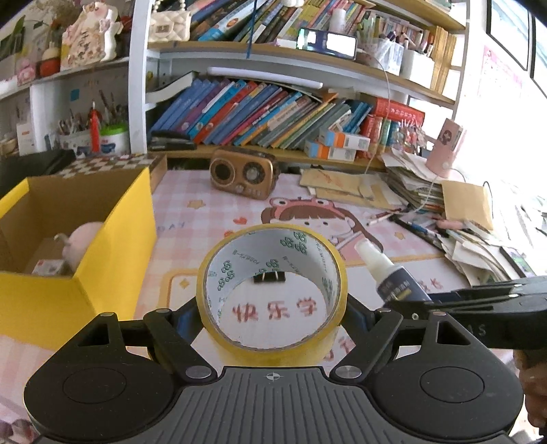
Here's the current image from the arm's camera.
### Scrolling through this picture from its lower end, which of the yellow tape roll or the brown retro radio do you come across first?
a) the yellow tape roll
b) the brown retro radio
a

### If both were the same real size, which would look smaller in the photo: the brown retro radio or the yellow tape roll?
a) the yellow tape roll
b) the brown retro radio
b

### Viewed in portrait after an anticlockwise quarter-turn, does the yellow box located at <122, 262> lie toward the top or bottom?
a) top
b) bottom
b

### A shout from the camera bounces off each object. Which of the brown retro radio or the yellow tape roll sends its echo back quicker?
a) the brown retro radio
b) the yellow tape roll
b

